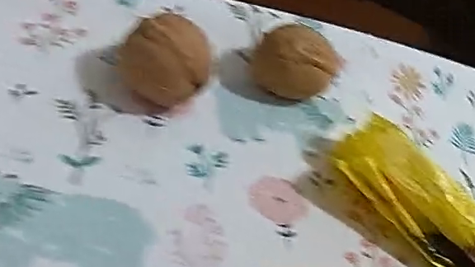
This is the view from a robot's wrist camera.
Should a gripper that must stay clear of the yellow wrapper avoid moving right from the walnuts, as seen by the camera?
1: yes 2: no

1

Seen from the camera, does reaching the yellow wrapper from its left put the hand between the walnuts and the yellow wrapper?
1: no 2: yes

2

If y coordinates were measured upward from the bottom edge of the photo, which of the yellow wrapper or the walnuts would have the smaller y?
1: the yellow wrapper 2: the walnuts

1

